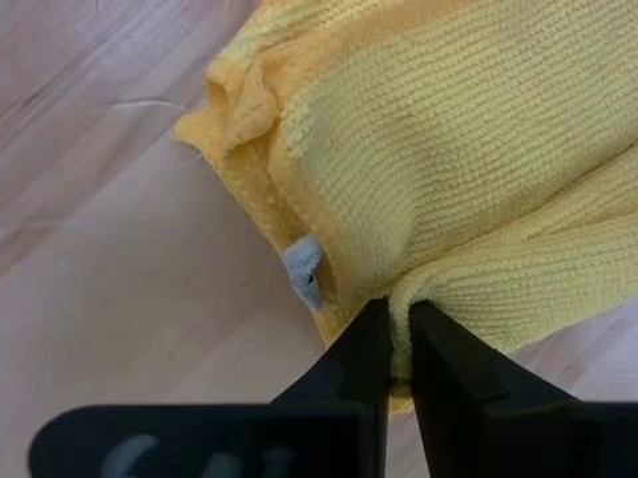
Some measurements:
Looking at this photo, what's the depth of the small white tag @ (307,271)?
Options: 4.1 inches | 1.4 inches | 6.9 inches | 2.4 inches
-> 4.1 inches
Where along the depth axis is the surface at (479,262), counting from the camera?
Options: 1.3 inches | 3.9 inches | 6.8 inches | 2.3 inches
-> 3.9 inches
Is the surface at (330,400) or is the surface at (208,101) the farther one from the camera?
Options: the surface at (208,101) | the surface at (330,400)
-> the surface at (208,101)
Report the depth value at the bright yellow microfiber towel @ (509,173).
Options: 2.2 inches | 4.1 inches
-> 4.1 inches
depth from camera for the surface at (493,319)
Options: 1.9 inches | 4.0 inches | 8.4 inches | 0.9 inches
-> 4.0 inches
Depth to the surface at (495,110), please.
Options: 0.9 inches | 4.0 inches | 1.9 inches | 8.7 inches
-> 4.0 inches
